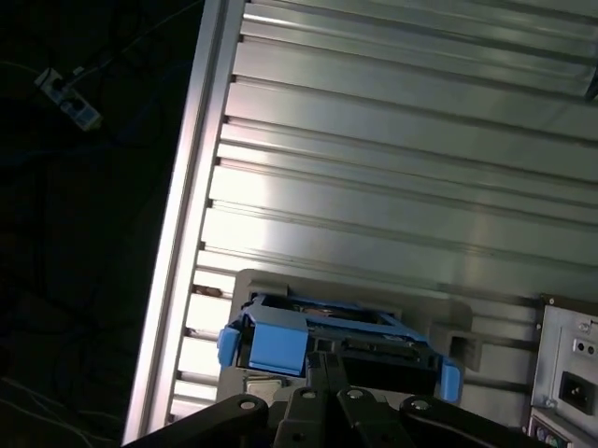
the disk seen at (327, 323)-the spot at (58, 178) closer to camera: The disk seen at (327, 323)
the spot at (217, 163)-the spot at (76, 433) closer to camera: The spot at (217, 163)
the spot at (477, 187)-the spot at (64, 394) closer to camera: The spot at (477, 187)
